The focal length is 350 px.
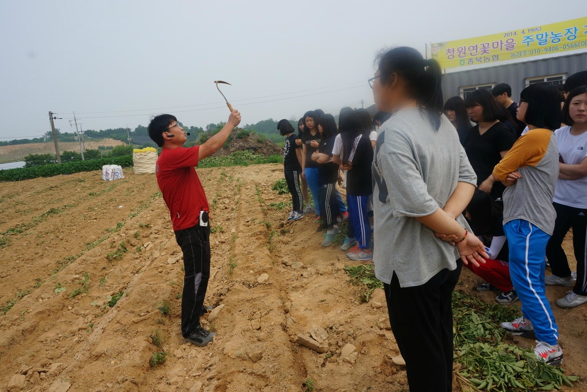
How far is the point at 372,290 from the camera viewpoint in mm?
3365

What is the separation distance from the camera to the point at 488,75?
1265 cm

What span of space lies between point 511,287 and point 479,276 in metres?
0.39

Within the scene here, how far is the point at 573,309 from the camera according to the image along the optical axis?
276 cm

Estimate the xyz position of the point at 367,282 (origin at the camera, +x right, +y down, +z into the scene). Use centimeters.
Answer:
(75, 88, 353)

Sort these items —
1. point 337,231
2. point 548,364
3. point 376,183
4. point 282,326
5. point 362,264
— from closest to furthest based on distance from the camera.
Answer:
point 376,183, point 548,364, point 282,326, point 362,264, point 337,231

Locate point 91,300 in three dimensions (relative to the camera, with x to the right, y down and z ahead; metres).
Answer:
(-2.52, 1.31, 4.31)

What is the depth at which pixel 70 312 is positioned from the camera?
403 cm

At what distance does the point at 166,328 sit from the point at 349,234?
2.44 m

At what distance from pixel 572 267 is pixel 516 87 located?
11.3 m

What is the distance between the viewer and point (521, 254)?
2281 mm

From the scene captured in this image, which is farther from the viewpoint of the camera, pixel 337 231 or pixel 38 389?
pixel 337 231

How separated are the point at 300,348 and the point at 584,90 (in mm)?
2901

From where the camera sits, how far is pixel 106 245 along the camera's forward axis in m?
5.76

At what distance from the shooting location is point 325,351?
2779mm

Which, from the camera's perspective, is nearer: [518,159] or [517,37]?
[518,159]

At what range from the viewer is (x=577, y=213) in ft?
8.61

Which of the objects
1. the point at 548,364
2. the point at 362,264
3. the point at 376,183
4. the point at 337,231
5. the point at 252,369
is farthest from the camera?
the point at 337,231

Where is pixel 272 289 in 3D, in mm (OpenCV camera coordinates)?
(-238, 1037, 3820)

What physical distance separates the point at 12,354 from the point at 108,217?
214 inches

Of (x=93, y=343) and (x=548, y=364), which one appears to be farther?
(x=93, y=343)

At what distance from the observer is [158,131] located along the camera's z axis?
2947 millimetres

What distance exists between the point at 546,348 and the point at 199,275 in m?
2.60
